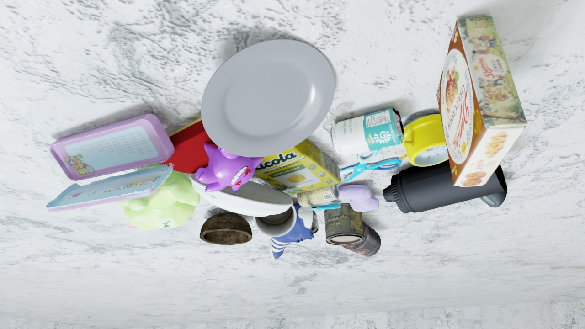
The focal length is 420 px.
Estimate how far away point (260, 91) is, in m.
0.53
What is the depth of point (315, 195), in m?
0.83
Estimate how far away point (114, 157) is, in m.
0.57
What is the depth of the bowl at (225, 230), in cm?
98.5
